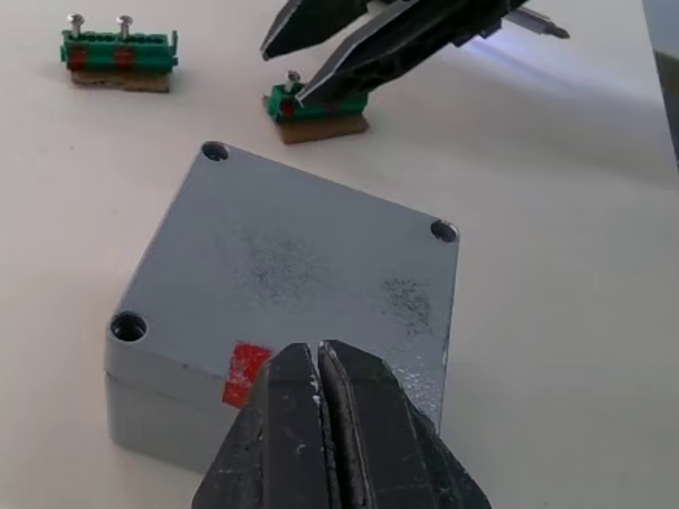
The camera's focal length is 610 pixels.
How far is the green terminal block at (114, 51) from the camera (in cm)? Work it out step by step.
Physical span ≈ 4.6 cm
Edges: (62, 45), (176, 58)
Apparent span = √((176 − 62)² + (58 − 45)²) = 115 px
Depth = focal length × physical span ÷ apparent span = 610 × 4.6 ÷ 115 = 24.4 cm
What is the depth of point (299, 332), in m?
0.139
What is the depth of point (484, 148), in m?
0.272
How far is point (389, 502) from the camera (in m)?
0.061
